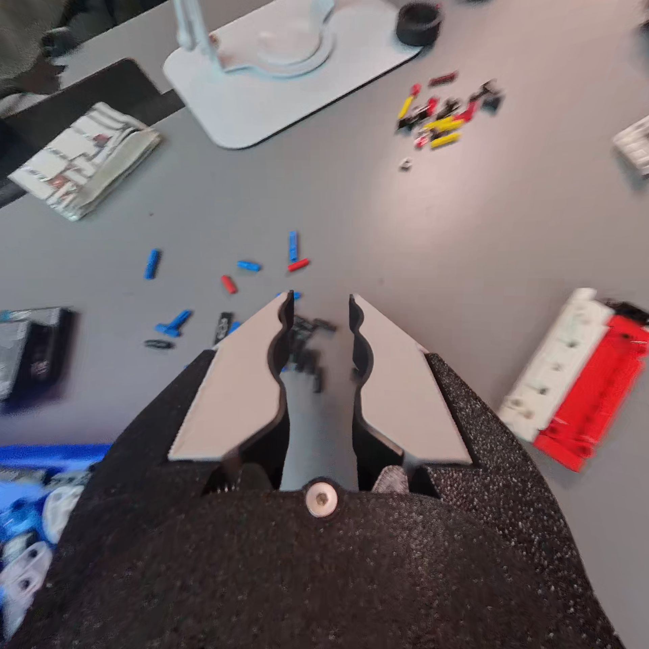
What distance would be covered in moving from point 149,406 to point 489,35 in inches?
15.84

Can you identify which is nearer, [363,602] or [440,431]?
[363,602]

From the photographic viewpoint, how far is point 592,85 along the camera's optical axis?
229 millimetres

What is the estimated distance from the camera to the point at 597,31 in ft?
0.810

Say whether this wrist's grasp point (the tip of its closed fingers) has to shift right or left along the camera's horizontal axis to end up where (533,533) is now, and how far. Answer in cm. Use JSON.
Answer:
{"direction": "right", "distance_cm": 3.9}

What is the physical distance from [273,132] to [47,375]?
250 millimetres

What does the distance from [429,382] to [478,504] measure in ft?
0.110

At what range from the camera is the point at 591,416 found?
14.9cm

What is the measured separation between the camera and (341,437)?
16.1 centimetres

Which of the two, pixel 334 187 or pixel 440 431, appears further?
pixel 334 187

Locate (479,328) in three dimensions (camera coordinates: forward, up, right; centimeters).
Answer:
(17.6, -0.3, 10.0)

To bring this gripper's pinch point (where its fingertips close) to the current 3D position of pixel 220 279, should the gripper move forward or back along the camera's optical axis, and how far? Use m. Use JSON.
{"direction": "forward", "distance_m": 0.048}

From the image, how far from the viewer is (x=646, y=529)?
0.138 meters

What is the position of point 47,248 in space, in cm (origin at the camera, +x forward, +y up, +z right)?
(22.1, 6.2, -22.5)

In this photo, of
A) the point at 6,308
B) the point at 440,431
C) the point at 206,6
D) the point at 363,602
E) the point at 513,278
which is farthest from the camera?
the point at 206,6

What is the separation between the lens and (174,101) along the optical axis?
0.266m

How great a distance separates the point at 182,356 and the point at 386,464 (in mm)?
160

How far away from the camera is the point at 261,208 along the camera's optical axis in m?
0.218

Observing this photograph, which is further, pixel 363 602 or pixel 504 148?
pixel 504 148

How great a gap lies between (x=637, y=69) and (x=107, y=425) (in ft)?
1.615

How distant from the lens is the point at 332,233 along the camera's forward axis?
20.6cm

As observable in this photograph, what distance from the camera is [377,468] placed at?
0.075 meters

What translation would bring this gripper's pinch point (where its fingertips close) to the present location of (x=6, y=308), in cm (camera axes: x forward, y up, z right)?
(5.3, -0.2, -24.0)

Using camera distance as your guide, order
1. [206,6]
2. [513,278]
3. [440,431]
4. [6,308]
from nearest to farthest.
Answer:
1. [440,431]
2. [513,278]
3. [6,308]
4. [206,6]

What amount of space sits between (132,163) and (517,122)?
329 millimetres

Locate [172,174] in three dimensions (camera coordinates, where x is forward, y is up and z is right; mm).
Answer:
(237, 131, -132)

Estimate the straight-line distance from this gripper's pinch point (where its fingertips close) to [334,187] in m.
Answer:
0.117
